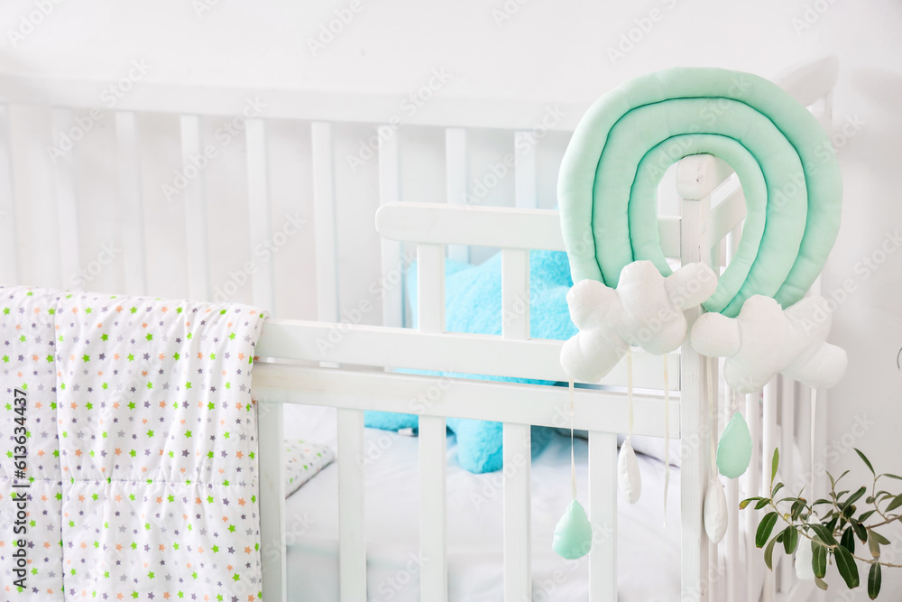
The blue plush pillow @ (x=487, y=319) and the mint green raindrop plush @ (x=734, y=448): which one is nearer to the camera?
(A) the blue plush pillow
(B) the mint green raindrop plush
(B) the mint green raindrop plush
Tell me how far into the scene the white cloud plush toy @ (x=630, y=315) sits, measured from the camera.
(A) 3.8 m
(B) 1.7 m
(B) 1.7 m
Give me the range from the camera to the hanging raindrop plush @ (x=573, y=518).
(A) 3.1 m
(B) 1.9 m
(B) 1.9 m
